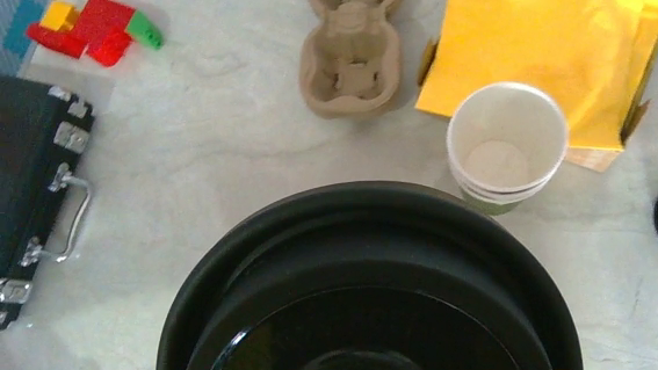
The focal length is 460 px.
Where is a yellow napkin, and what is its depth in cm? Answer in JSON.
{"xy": [569, 23], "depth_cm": 44.8}
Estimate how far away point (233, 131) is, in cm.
55.2
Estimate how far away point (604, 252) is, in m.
0.45
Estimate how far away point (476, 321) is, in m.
0.07
